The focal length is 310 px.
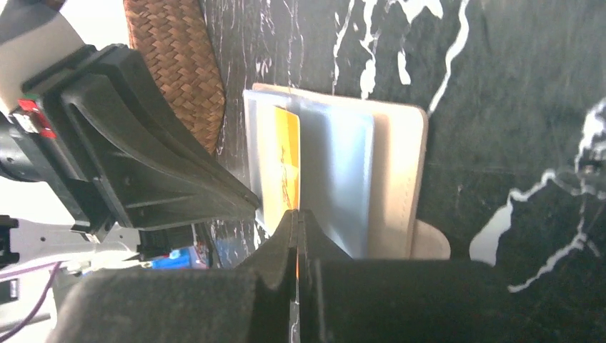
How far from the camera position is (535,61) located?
73 millimetres

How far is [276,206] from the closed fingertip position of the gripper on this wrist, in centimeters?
4.2

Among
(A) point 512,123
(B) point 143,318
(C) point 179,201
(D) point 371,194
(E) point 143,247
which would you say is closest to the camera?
(B) point 143,318

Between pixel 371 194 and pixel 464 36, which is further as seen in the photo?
pixel 371 194

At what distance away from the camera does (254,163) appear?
22.4 cm

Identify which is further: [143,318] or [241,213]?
[241,213]

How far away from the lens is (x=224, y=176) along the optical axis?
0.20m

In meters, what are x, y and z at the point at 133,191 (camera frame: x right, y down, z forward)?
(-0.104, 0.010, 0.188)

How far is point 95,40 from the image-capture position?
2.177 feet

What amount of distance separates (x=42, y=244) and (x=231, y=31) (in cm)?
40.5

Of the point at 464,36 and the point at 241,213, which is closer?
the point at 464,36

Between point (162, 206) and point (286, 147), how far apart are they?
0.10 meters

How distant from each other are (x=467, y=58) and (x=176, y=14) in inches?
12.98

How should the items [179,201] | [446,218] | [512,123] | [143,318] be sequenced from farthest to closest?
[179,201], [446,218], [512,123], [143,318]

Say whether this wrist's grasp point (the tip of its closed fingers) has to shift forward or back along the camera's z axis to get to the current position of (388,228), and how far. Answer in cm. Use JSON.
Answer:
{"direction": "back", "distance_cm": 2.3}

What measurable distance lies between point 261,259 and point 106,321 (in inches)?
2.14

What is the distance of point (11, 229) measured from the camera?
39.9cm

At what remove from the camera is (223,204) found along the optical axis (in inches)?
7.99

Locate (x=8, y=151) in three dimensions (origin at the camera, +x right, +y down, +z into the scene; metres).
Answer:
(-0.157, -0.013, 0.163)

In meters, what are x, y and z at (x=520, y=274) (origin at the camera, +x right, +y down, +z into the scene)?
(0.060, 0.027, 0.084)

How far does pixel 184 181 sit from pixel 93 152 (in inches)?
1.95

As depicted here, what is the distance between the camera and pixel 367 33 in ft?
0.40

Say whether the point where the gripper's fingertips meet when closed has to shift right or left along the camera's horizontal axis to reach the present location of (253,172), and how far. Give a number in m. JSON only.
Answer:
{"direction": "left", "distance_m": 0.029}

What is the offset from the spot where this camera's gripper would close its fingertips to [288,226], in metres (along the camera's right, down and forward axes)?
(0.002, 0.001, -0.036)

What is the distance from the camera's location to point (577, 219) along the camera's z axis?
2.79 inches

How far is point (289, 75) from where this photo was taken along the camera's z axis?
18.8 cm

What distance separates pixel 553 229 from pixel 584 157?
0.02 meters
